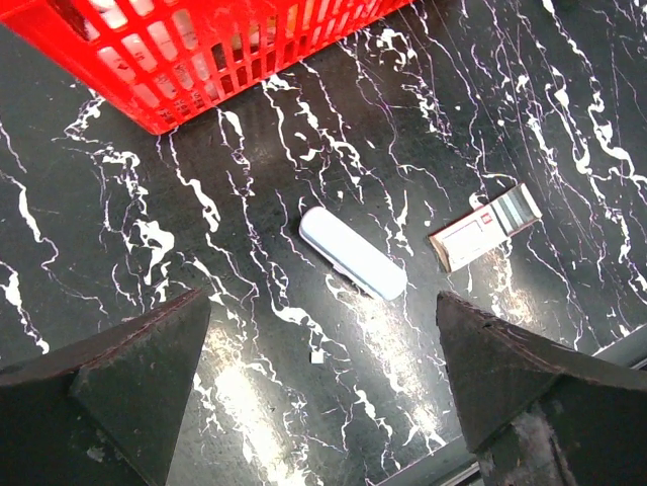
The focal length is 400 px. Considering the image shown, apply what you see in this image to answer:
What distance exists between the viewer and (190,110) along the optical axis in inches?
13.34

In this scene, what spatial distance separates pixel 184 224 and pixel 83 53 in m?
0.176

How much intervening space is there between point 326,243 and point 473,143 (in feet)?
0.647

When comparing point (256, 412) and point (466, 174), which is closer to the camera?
point (256, 412)

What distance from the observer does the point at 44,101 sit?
1.156ft

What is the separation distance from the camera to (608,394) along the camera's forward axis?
5.9 cm

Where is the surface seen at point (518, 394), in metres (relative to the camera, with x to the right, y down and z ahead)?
(0.042, 0.032, 0.086)

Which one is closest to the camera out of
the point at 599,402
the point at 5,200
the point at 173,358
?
the point at 599,402

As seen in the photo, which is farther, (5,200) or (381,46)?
(381,46)

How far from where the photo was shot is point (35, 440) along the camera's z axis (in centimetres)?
6.2

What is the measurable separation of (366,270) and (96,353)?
258 millimetres

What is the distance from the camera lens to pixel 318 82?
1.272 feet

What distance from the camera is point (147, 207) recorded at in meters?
0.355

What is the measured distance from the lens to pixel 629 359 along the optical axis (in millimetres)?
411

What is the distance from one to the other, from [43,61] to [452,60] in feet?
1.292

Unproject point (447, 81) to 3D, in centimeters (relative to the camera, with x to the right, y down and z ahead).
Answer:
(12.7, -17.1, 40.6)

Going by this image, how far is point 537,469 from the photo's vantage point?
7.9 cm

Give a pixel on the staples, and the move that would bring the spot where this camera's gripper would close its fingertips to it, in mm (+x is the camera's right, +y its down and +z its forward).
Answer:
(485, 228), offset (159, -37, 235)
